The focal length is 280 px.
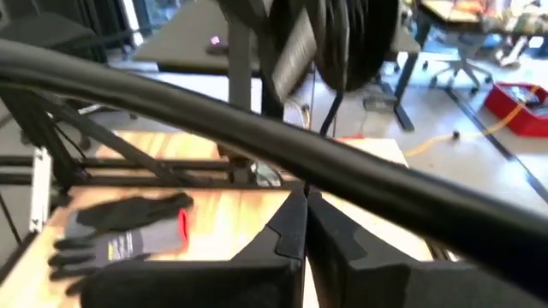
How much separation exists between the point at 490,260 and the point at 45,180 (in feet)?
2.206

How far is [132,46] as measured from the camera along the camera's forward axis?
9.108 ft

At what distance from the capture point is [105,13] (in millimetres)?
2319

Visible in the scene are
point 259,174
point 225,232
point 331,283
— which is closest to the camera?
point 331,283

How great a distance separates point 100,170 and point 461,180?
2003 mm

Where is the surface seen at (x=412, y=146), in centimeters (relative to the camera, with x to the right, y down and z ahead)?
(98.7, -5.8, 204.6)

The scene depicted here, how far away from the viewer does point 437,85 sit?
2754 millimetres

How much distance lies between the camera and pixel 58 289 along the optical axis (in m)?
0.430

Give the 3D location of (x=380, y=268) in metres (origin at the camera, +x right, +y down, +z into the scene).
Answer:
(0.016, 0.018, 0.044)

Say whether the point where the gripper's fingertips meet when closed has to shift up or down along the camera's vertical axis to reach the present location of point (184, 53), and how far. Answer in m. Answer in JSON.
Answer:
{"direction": "up", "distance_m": 0.307}

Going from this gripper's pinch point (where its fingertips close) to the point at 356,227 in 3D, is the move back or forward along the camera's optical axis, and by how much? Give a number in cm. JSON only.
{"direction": "back", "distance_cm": 3.6}

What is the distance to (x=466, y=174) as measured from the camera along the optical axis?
185.9 cm

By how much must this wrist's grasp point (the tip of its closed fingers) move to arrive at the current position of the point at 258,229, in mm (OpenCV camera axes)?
(-51, 126, 421)

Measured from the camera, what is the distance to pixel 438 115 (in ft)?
7.741

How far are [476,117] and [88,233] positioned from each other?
2.814 metres

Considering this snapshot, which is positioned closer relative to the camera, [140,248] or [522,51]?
[140,248]

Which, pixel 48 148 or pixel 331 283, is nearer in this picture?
pixel 331 283

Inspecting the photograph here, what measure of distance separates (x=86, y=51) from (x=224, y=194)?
7.827ft

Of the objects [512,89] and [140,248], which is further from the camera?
[512,89]

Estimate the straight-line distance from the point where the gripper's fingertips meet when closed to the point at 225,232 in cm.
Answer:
44.7

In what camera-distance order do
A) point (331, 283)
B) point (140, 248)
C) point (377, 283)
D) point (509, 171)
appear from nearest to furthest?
point (377, 283) → point (331, 283) → point (140, 248) → point (509, 171)

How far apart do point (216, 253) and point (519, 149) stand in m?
2.524

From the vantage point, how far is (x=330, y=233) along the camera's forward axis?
0.230 ft

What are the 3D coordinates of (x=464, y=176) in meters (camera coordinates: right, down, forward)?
(1.246, 0.149, 1.845)

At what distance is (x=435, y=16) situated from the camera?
68.76 inches

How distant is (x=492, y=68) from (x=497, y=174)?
177.9 cm

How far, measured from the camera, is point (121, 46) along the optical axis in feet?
8.793
